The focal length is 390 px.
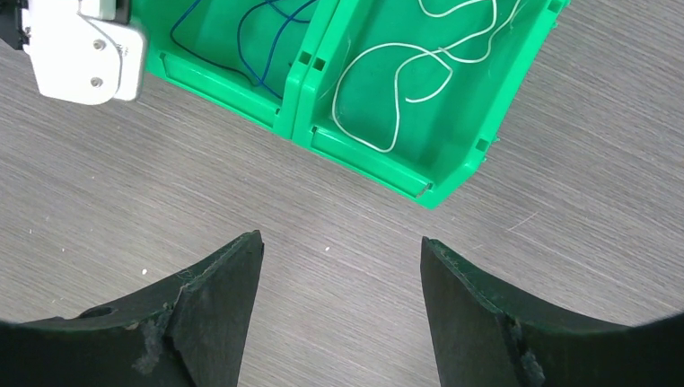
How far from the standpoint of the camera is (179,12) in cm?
28.3

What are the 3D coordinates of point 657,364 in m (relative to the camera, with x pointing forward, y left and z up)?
(0.041, -0.034, -0.018)

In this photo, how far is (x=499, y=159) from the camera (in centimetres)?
31.7

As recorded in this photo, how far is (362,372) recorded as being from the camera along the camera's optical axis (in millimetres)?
358

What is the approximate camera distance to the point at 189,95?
0.332m

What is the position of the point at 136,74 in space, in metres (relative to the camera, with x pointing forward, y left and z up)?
(0.206, 0.108, 0.063)

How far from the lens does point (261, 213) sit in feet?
1.124

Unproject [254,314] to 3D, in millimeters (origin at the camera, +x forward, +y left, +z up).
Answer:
(359, 81, -113)

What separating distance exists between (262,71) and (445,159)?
0.538 feet

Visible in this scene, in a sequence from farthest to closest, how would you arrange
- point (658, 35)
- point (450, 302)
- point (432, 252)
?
point (658, 35) → point (432, 252) → point (450, 302)

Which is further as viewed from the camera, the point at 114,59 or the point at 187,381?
the point at 114,59

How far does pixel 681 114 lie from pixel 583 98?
0.253 feet

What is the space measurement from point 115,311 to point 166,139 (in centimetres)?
29.5

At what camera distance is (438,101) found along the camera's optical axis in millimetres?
310

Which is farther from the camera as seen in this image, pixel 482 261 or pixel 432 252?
pixel 482 261

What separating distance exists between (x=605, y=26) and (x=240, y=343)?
340mm

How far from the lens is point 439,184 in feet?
0.885

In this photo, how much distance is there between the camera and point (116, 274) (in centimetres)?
36.5

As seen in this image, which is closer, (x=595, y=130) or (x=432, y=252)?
(x=432, y=252)

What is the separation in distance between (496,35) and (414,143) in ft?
0.329

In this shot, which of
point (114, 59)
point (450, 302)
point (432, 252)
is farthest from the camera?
point (114, 59)

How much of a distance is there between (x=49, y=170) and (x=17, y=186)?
1.47 inches

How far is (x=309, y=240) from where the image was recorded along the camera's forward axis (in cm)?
34.3
